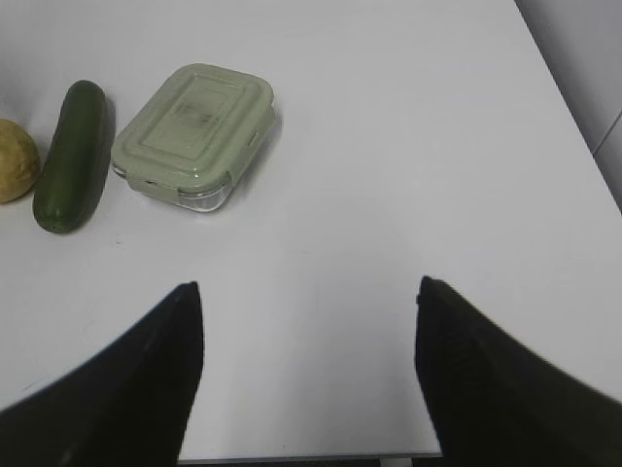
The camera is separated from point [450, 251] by 16.0 inches.
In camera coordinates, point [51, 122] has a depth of 19.4 inches.
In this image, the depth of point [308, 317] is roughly 14.6 inches.
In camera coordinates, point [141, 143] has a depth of 15.5 inches.
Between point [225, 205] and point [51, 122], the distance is 8.5 inches.
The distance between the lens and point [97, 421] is 2.6 inches.
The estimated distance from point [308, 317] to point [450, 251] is 5.3 inches.
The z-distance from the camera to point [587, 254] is 15.9 inches.
